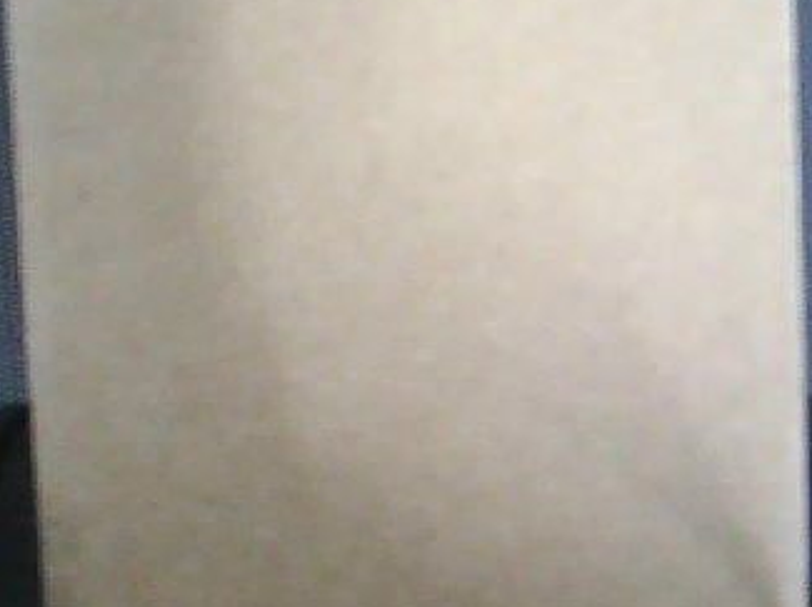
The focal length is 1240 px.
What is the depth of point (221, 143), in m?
0.078
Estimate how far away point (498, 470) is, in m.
0.076
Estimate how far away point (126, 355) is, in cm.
7.7
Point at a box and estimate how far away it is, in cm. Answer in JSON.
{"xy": [388, 133], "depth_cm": 7.8}
